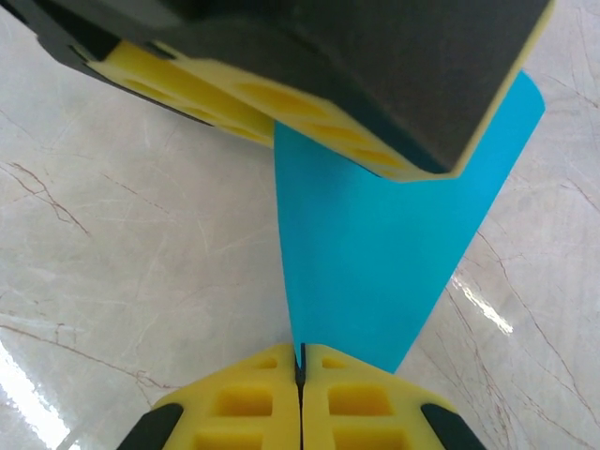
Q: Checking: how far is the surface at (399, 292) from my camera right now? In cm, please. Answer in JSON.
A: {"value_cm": 11.5}
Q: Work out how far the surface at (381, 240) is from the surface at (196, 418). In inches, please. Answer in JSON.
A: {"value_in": 3.1}
